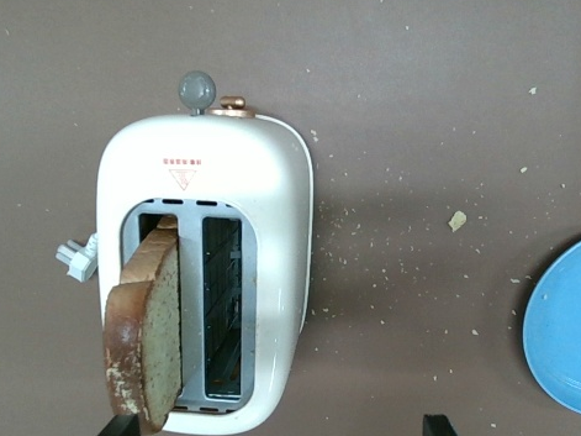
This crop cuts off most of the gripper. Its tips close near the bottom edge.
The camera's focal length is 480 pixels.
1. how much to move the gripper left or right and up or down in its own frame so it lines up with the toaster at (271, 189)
0.6 inches to the left, 3.3 inches up.
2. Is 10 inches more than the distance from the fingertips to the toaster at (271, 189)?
Yes.
